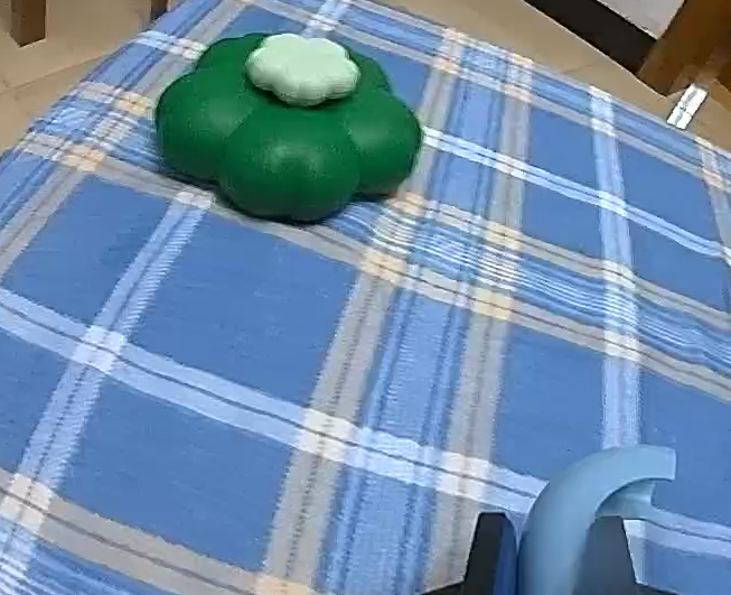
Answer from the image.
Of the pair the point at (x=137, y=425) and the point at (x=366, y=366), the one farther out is the point at (x=366, y=366).
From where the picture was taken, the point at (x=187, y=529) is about 15.3 centimeters away.
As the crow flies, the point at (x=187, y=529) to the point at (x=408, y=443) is 6.4 centimeters.
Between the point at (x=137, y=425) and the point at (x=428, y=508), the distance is 7.8 centimeters.
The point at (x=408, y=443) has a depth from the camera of 18.2 centimeters.
